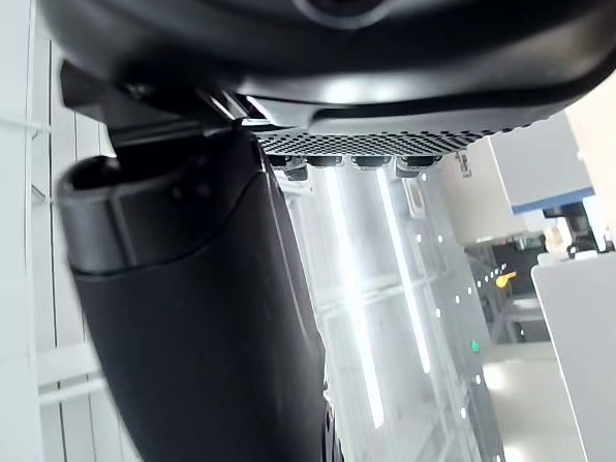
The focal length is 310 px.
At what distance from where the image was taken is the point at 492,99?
0.053 m

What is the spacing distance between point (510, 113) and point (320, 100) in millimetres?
35

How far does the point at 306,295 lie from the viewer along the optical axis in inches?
3.42

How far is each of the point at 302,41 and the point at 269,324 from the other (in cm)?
4.9

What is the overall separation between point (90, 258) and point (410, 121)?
0.063 m

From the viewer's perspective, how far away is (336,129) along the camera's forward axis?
0.225 feet

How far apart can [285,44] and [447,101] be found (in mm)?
29

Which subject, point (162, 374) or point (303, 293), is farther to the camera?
point (303, 293)

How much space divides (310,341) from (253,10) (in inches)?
2.75

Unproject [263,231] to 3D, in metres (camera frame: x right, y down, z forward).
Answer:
(-0.009, 0.000, 0.064)

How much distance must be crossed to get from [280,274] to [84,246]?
0.035 meters

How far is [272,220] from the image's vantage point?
0.226 ft

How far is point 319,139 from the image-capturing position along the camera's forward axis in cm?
8.3

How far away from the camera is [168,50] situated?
4.7 centimetres

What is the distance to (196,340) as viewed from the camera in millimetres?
53

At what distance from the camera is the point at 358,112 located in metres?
0.059

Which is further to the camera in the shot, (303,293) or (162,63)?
(303,293)

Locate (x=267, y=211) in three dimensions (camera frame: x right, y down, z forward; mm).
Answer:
(-9, -4, 67)

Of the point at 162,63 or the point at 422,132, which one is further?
the point at 422,132

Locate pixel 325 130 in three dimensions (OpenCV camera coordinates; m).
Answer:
(0.004, -0.022, 0.070)

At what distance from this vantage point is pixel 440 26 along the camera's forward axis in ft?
0.139
